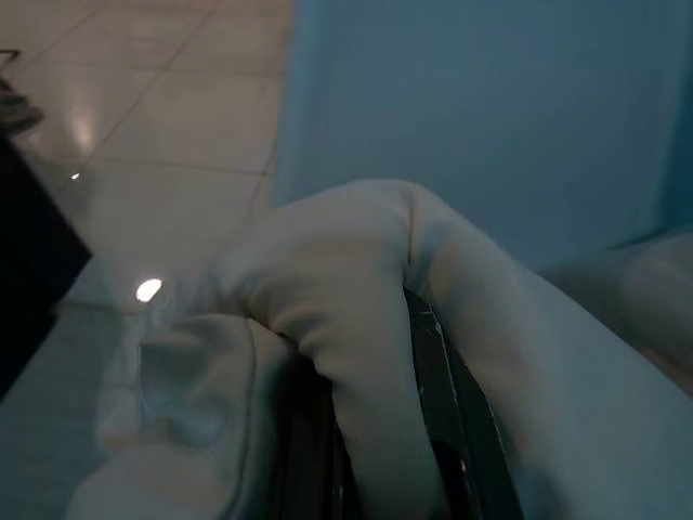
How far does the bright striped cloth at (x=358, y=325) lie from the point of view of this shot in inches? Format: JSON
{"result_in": null}
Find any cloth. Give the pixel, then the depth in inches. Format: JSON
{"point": [357, 313], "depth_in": 3}
